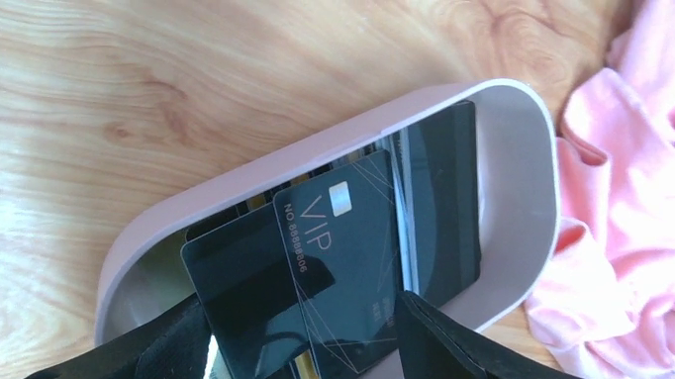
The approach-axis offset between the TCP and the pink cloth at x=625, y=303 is 6.6 cm.
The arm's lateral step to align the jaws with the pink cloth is 20.2 cm to the right.
